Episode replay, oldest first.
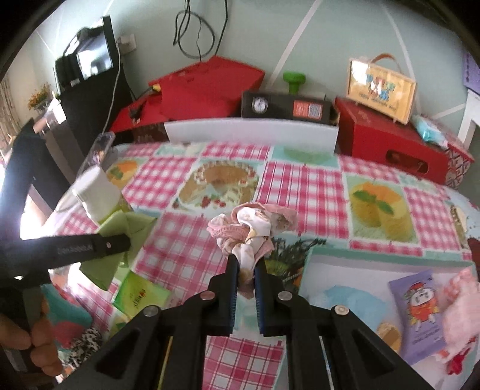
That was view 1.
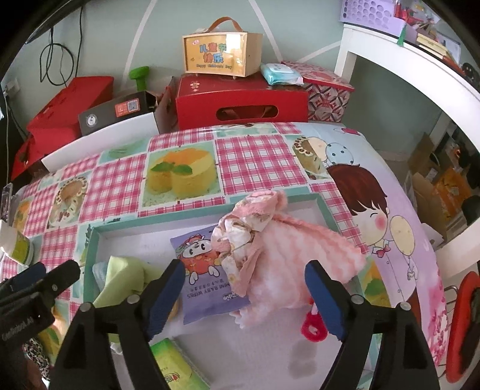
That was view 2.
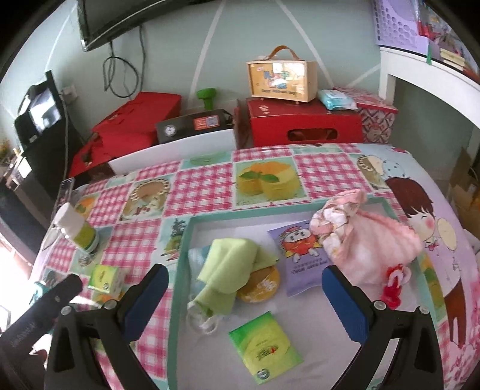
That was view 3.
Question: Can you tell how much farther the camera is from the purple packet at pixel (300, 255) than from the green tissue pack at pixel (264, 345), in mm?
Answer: around 60 mm

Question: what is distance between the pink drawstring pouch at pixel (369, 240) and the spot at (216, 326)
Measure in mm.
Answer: around 192 mm

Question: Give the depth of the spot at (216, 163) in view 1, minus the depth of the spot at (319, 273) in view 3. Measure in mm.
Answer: 133 mm

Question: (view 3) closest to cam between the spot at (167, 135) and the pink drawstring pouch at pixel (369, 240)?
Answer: the pink drawstring pouch at pixel (369, 240)

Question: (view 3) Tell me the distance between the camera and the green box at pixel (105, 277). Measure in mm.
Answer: around 206 mm

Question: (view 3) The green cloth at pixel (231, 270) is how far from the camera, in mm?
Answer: around 166 mm

